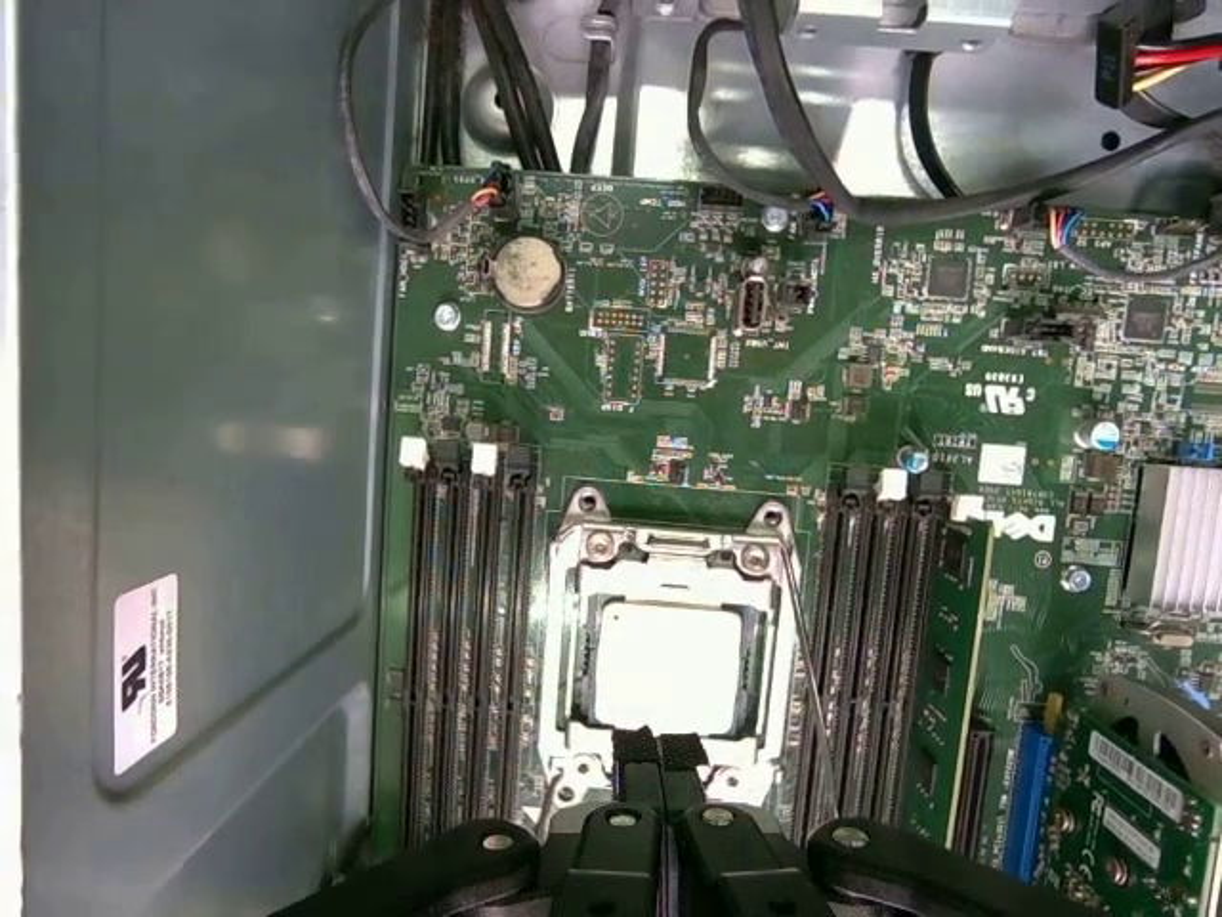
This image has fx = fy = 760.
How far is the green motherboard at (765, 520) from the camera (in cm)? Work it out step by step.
Real span ≈ 22.6 cm
Opposite edges: (386, 512), (1132, 528)
Span in the image = √((1132 − 386)² + (528 − 512)²) = 746 px
Depth = focal length × real span ÷ span in the image = 760 × 22.6 ÷ 746 = 23.0 cm
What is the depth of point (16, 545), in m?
0.084
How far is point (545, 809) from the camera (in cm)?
23.8
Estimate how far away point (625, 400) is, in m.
0.226
